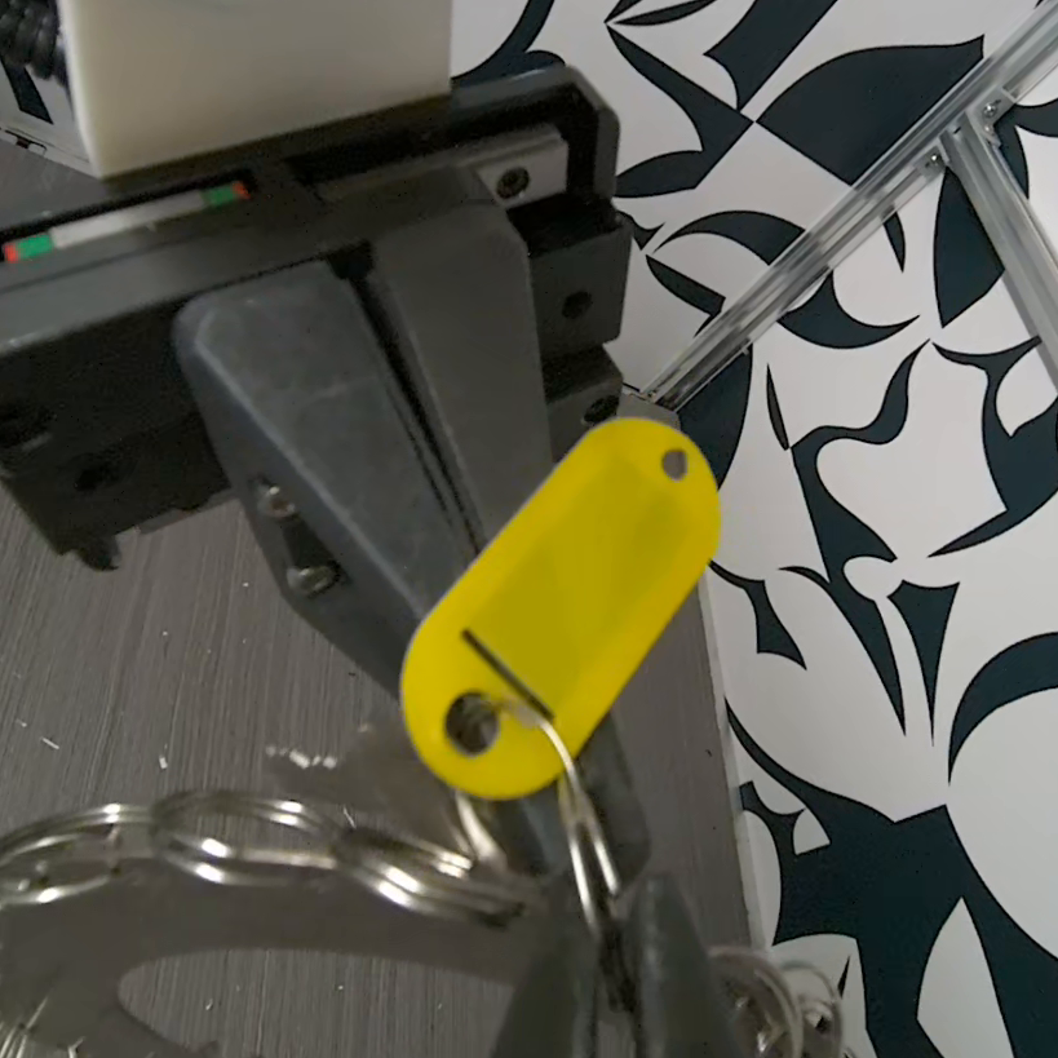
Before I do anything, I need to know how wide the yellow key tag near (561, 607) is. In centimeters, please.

2.2

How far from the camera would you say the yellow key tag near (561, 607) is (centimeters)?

10.1

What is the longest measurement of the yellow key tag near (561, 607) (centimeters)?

4.8

